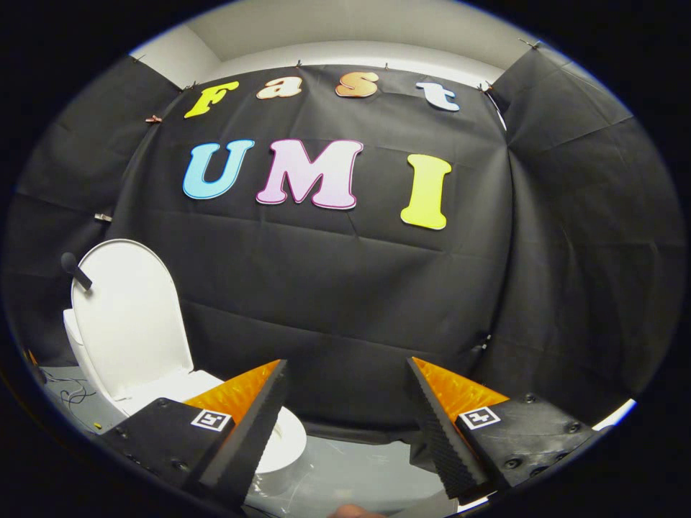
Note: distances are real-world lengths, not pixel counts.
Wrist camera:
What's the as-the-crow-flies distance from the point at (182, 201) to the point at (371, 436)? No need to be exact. 145 cm.
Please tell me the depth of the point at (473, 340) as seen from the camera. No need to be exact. 72 cm.
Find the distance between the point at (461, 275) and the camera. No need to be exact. 74 cm.
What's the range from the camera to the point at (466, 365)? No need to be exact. 73 cm.
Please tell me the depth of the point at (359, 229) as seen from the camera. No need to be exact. 77 cm.
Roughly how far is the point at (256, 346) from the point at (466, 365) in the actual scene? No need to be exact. 79 cm.
